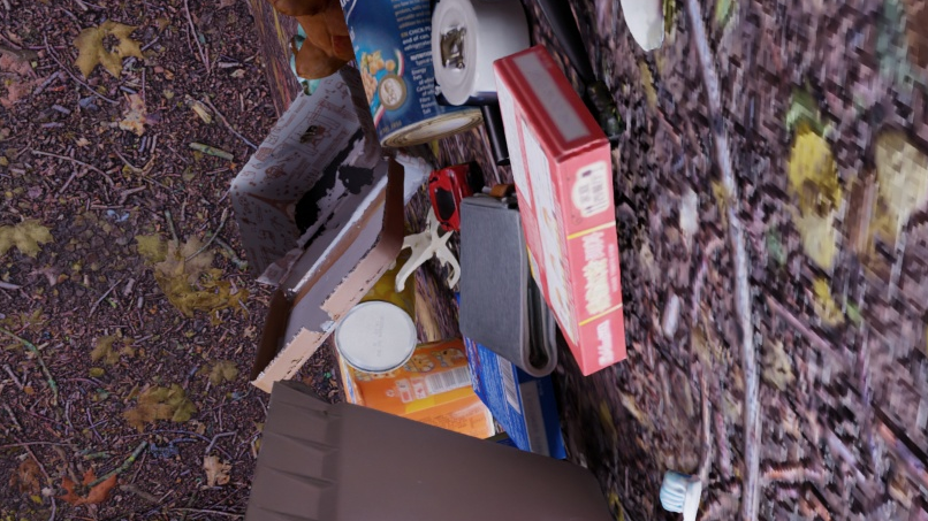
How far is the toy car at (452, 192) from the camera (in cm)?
77.8
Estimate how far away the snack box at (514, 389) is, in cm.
75.4
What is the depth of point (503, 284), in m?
0.624
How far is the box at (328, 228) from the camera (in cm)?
87.6
